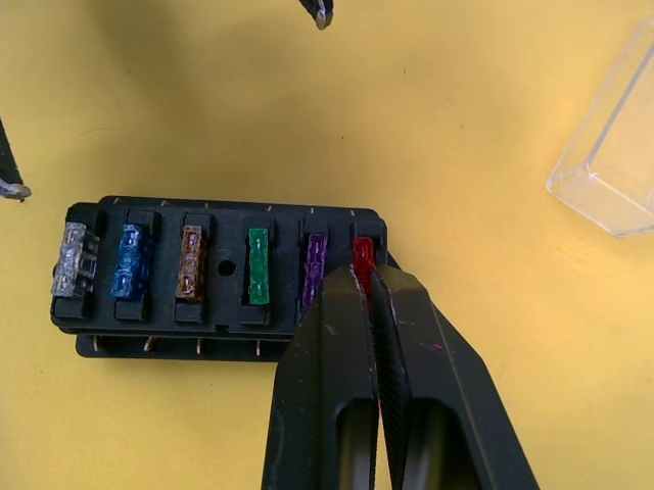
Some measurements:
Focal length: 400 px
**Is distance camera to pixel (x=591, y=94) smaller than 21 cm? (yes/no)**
yes

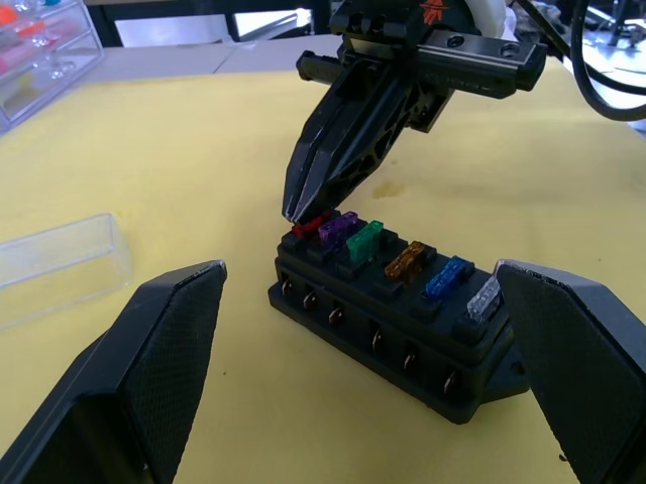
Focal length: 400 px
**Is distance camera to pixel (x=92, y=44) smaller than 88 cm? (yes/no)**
yes

